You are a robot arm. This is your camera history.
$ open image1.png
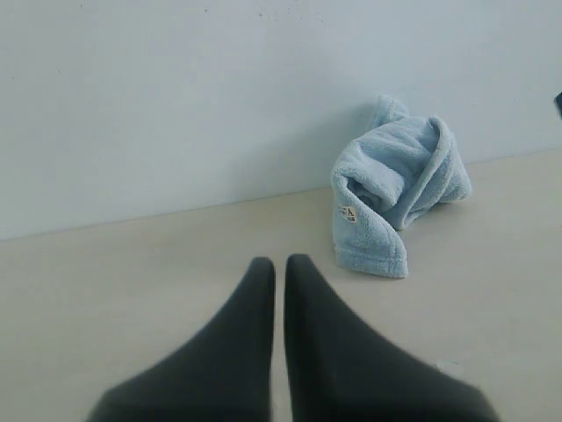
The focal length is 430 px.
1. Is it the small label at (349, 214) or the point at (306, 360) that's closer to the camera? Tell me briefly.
The point at (306, 360) is closer.
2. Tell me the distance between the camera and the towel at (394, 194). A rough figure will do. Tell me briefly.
Roughly 51 cm.
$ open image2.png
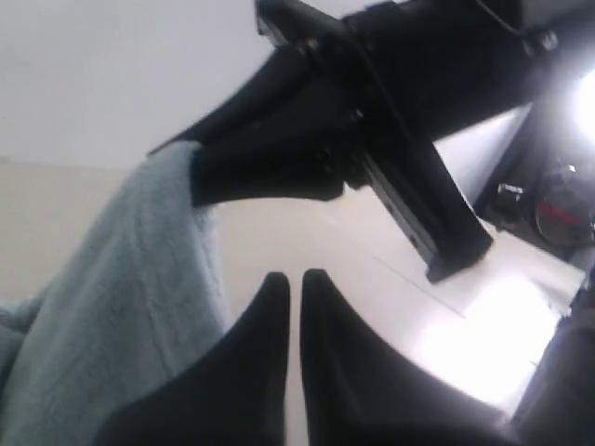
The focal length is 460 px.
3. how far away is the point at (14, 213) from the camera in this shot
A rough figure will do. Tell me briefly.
Close to 56 cm.
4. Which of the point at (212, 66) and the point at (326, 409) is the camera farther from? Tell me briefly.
The point at (212, 66) is deeper.
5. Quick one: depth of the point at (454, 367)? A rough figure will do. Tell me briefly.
66 cm from the camera.
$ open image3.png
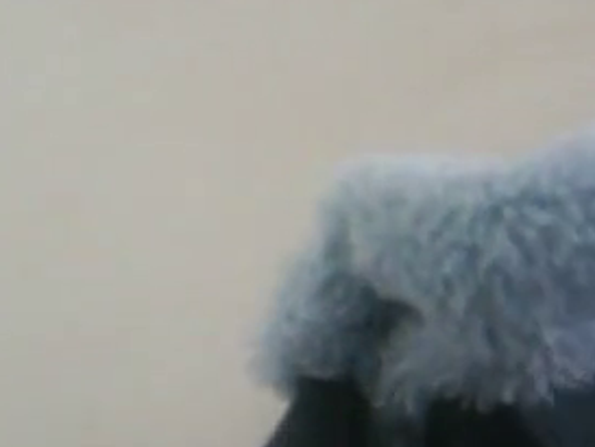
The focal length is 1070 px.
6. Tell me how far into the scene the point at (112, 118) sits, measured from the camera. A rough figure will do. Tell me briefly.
About 59 cm.
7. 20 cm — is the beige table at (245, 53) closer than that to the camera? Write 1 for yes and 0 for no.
0
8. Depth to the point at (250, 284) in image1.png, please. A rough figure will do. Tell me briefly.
10 cm, roughly.
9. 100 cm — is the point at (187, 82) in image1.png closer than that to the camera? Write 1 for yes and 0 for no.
1
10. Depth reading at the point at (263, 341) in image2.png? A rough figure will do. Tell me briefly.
8 cm.
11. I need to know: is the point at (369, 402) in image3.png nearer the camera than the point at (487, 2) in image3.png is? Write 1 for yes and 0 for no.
1
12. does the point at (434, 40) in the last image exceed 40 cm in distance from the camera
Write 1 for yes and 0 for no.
1
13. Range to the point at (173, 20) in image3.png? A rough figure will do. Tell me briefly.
About 60 cm from the camera.
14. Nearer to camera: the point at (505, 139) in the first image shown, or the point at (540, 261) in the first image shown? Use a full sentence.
Pretty sure it's the point at (540, 261) in the first image shown.
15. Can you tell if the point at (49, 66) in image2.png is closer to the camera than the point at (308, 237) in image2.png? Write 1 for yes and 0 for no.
1
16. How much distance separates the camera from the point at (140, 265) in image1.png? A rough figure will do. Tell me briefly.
The point at (140, 265) in image1.png sits about 56 cm away.
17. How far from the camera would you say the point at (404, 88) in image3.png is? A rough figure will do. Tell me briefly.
Its depth is about 50 cm.
